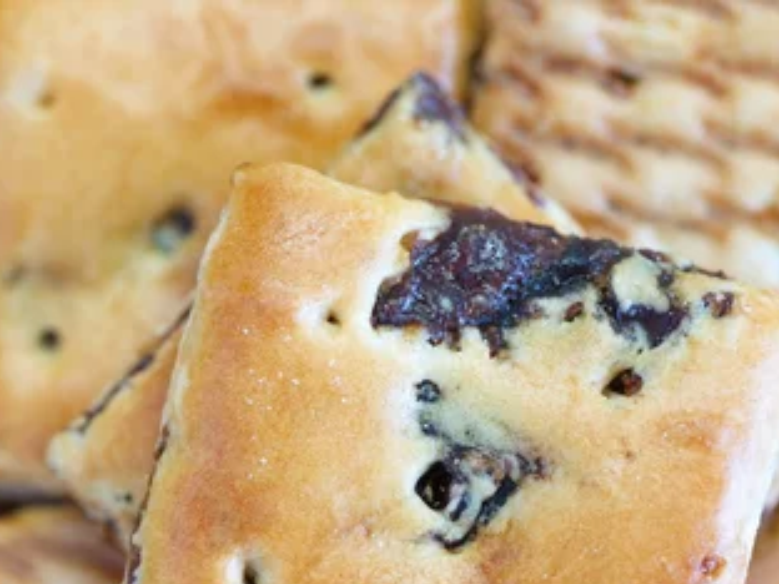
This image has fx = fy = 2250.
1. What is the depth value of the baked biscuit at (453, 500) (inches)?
approximately 7.0 inches
